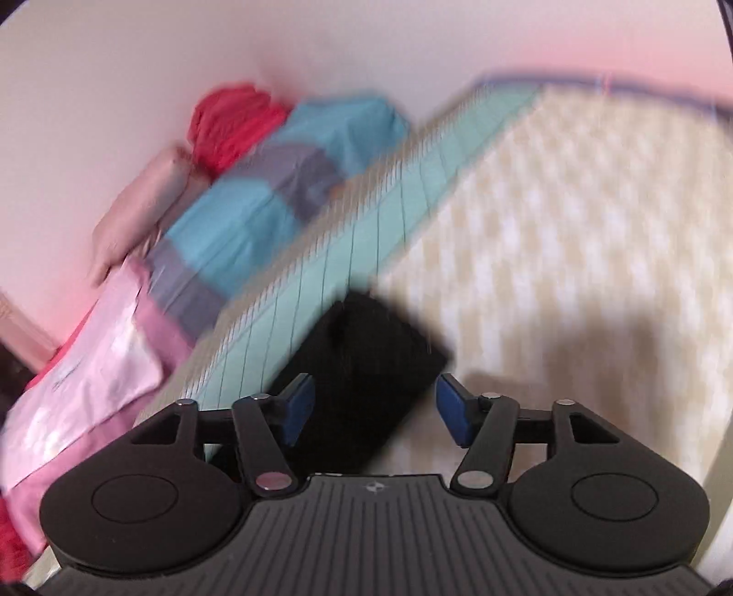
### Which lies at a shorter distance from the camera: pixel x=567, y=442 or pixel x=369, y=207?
Pixel x=567, y=442

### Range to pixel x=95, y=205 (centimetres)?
Around 90.3 centimeters

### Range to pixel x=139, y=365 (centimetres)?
Around 64.5 centimeters

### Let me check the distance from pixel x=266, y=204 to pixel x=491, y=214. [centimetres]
Around 60.9 centimeters

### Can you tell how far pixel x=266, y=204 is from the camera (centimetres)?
Around 73.9 centimeters

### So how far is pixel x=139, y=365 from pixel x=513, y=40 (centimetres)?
Around 101.4 centimeters

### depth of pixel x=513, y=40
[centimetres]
Around 46.4 centimeters

